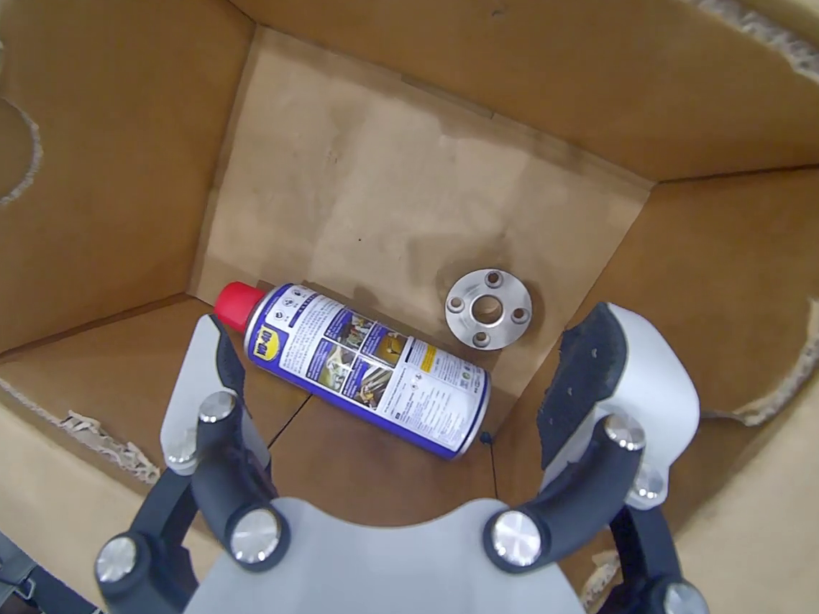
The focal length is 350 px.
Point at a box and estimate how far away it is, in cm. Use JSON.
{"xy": [421, 171], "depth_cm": 23.6}
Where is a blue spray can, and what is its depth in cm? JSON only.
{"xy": [365, 368], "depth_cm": 21.2}
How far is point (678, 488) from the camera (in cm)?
11.0
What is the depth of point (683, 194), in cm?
17.7
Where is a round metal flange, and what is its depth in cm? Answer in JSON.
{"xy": [487, 307], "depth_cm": 24.2}
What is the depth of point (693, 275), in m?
0.146
